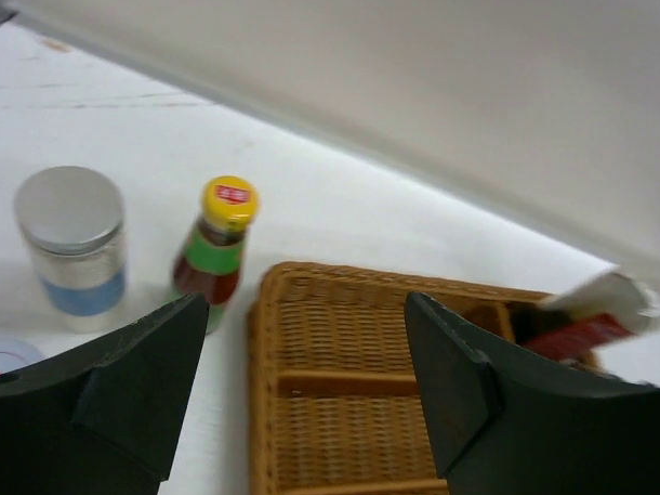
> Does the surface at (409, 103) lie beyond 14 inches of the camera?
Options: Yes | No
Yes
> Estimate the distance between the camera and the silver-lidded jar at (71, 244).
Options: 15.2 inches | 9.2 inches
9.2 inches
> Estimate how far from the lens the surface at (633, 64) is.
Options: 32.5 inches | 18.2 inches
18.2 inches
> What's the distance to the surface at (37, 181) from the camera position?
Options: 9.6 inches | 5.9 inches | 2.3 inches | 3.7 inches
9.6 inches
